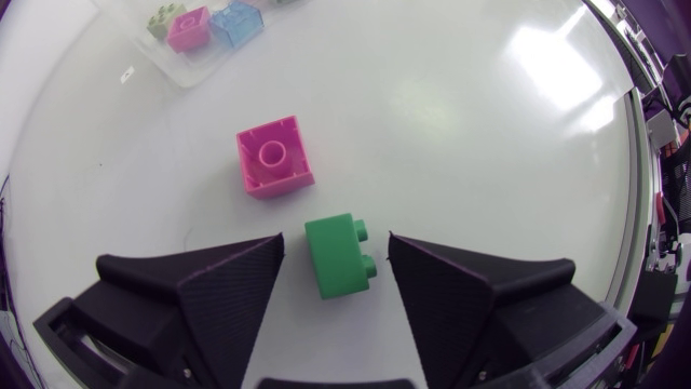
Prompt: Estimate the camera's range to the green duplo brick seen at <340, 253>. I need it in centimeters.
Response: Around 9.2 cm.

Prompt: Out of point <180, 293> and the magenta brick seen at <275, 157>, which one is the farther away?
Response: The magenta brick seen at <275, 157>, it's more distant.

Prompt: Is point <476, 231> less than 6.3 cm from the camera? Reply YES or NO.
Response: NO.

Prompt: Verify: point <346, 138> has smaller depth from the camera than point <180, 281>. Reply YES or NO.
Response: NO.

